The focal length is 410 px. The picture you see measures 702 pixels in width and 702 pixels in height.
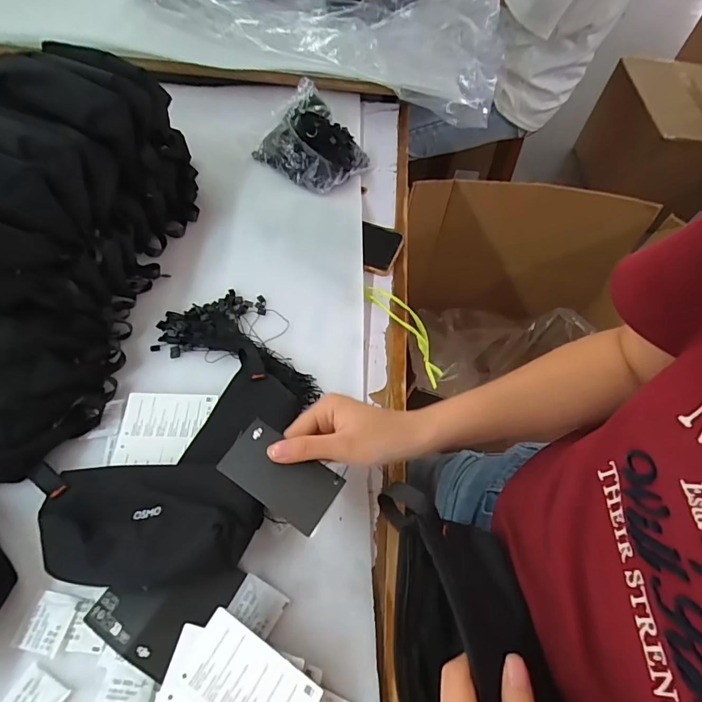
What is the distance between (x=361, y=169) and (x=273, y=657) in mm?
615

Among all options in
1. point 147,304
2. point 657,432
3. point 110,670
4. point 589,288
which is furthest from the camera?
point 589,288

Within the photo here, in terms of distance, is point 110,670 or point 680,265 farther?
point 110,670

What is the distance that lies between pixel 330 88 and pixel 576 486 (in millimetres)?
744

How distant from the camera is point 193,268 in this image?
21.20 inches

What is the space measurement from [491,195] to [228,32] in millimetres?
617

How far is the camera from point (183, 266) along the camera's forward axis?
53.8 cm

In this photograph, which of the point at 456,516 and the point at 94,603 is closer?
the point at 94,603

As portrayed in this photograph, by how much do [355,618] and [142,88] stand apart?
1.985 feet

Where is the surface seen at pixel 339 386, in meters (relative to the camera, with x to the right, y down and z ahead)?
(-0.013, 0.039, 0.456)

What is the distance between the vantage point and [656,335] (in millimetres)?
281

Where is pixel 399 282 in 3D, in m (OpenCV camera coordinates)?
(0.064, -0.089, 0.540)

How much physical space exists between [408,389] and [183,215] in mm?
424

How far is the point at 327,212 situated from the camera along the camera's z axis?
0.577 metres

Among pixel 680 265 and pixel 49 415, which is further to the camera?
pixel 49 415

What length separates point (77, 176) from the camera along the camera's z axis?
43.1 centimetres

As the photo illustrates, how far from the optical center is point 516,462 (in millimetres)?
410

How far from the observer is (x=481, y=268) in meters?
1.135

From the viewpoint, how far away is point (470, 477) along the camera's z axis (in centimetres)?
44.9

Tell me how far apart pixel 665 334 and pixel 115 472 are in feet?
1.463

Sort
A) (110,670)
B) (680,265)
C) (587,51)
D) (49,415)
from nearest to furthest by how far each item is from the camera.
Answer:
(680,265) < (110,670) < (49,415) < (587,51)

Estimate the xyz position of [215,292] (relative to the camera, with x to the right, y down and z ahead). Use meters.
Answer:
(-0.169, -0.073, 0.515)

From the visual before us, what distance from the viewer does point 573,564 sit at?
0.286 m
